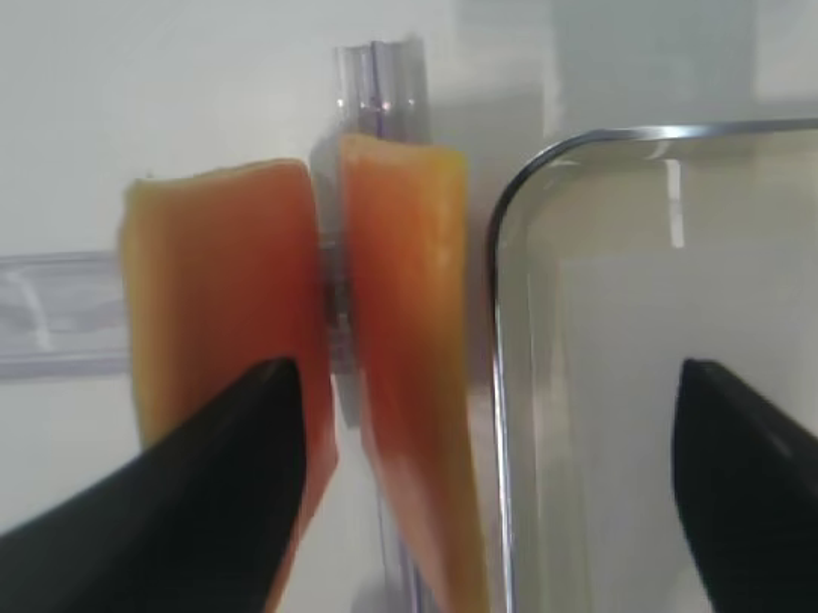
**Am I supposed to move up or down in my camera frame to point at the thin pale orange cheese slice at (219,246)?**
up

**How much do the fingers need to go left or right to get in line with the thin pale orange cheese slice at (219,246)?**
45 millimetres to the left

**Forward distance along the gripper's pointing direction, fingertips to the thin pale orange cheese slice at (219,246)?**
approximately 12 millimetres

